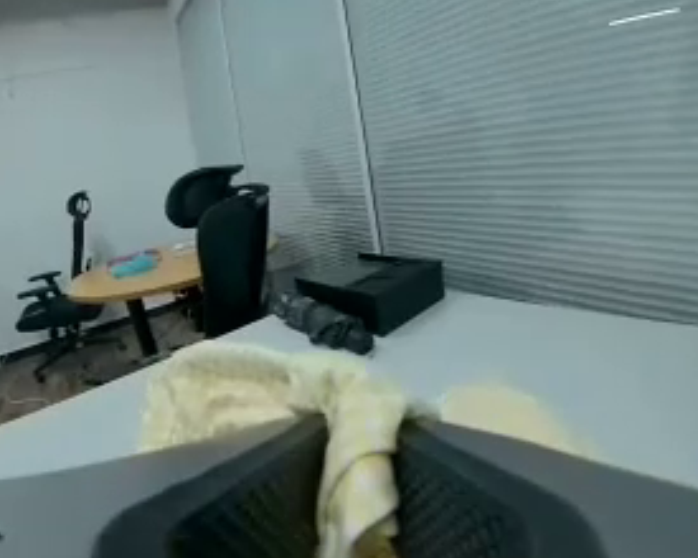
Estimate how far point (562, 51) lies from point (242, 211) in the physical scene.
Answer: 82.3cm
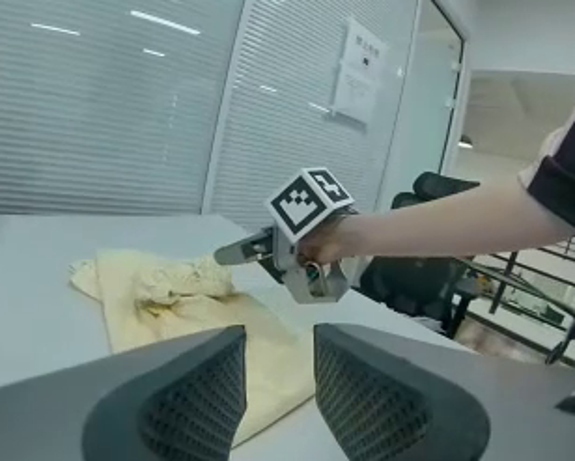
Estimate how far point (90, 258) lies from the pants at (180, 288) in the physical scene.
Answer: 23.2cm
